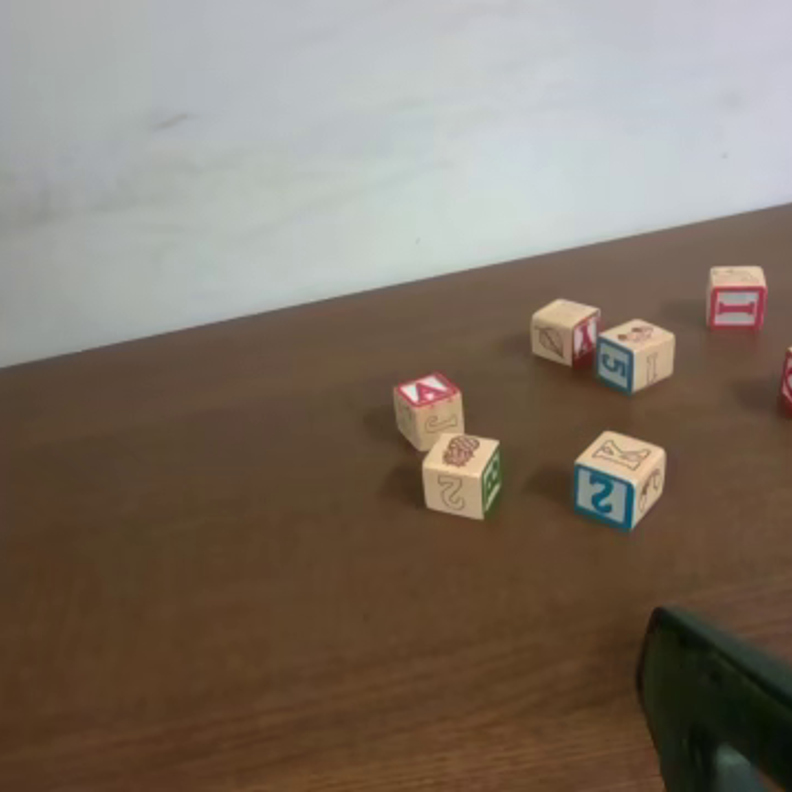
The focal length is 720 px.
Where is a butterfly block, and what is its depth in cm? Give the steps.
Pixel: (617, 480)
Edges: (574, 466), (660, 494)
Size in the image = √((660 − 574)² + (494 − 466)²) = 90 px
Real size ≈ 4.2 cm
Distance = focal length × real size / size in the image = 720 × 4.2 / 90 = 33.6 cm
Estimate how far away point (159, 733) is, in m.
0.285
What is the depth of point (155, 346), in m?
0.615
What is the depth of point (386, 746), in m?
0.263
